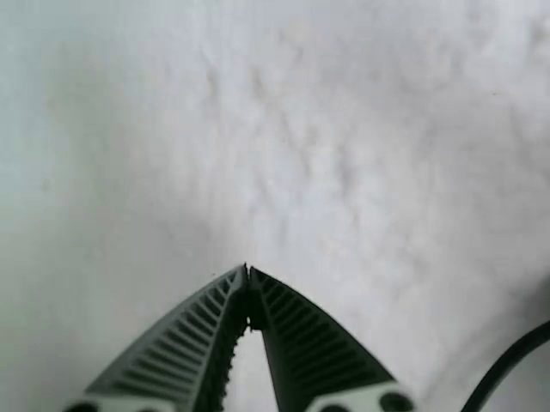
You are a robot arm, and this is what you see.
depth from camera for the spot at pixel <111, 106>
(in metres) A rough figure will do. About 0.19 meters.
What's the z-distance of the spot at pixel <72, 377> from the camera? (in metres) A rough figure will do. About 0.18 meters.
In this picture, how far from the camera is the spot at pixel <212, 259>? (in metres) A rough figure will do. About 0.17 meters.
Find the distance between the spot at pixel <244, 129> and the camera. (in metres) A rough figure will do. About 0.17 meters.
